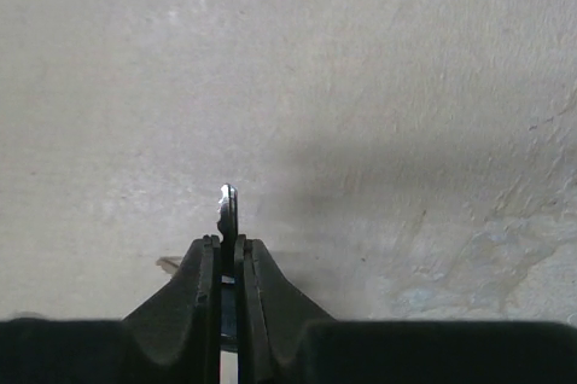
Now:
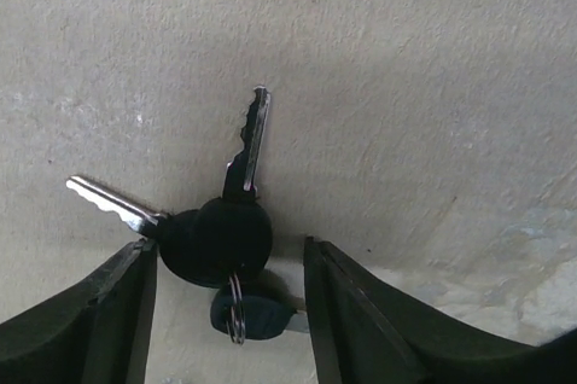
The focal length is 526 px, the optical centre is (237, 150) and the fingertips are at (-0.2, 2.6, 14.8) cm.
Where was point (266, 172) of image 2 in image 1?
[273, 198]
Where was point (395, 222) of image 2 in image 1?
[380, 235]
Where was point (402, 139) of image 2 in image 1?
[373, 165]
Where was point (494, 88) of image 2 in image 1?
[437, 121]
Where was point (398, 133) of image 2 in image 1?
[370, 160]
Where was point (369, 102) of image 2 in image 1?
[343, 139]
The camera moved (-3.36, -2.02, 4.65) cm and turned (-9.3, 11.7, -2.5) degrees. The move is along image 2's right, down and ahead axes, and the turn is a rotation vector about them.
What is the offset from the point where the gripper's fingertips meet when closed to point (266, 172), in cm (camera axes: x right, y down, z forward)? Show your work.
Same point in image 1: (273, 198)
Lens distortion: small
Without the rotation = (273, 198) rotated by (9.3, -11.7, 2.5) degrees = (165, 111)
Parallax in x = 165 - 266 = -101 px
Pixels from centre = 165 - 237 = -72 px
Depth = (focal length * move right - pixels from centre * move ahead) / parallax = (526 * (-3.36) - (-72) * 4.65) / (-101) = (-1767.36 - (-334.8)) / (-101) = -1432.56 / (-101) = 14.2 cm
Right of the camera = (x - centre x) * depth / focal length = (266 - 237) * 14.2 / 526 = 0.8 cm
Down from the camera = (y - centre y) * depth / focal length = (172 - 150) * 14.2 / 526 = 0.6 cm
Offset = (right, down, depth) - fingertips = (0.8, 0.6, 14.2) - (-0.2, 2.6, 14.8) = (1.0, -2.0, -0.6) cm
Between the fingers? maybe
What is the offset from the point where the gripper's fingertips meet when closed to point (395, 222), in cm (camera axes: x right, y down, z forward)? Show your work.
Same point in image 1: (380, 235)
Lens distortion: small
Without the rotation = (380, 235) rotated by (9.3, -11.7, 2.5) degrees = (266, 151)
Parallax in x = 266 - 395 = -129 px
Pixels from centre = 266 - 237 = 29 px
Depth = (focal length * move right - pixels from centre * move ahead) / parallax = (526 * (-3.36) - 29 * 4.65) / (-129) = (-1767.36 - 134.85) / (-129) = -1902.21 / (-129) = 14.7 cm
Right of the camera = (x - centre x) * depth / focal length = (395 - 237) * 14.7 / 526 = 4.4 cm
Down from the camera = (y - centre y) * depth / focal length = (222 - 150) * 14.7 / 526 = 2.0 cm
Offset = (right, down, depth) - fingertips = (4.4, 2.0, 14.7) - (-0.2, 2.6, 14.8) = (4.6, -0.6, -0.1) cm
Between the fingers? maybe
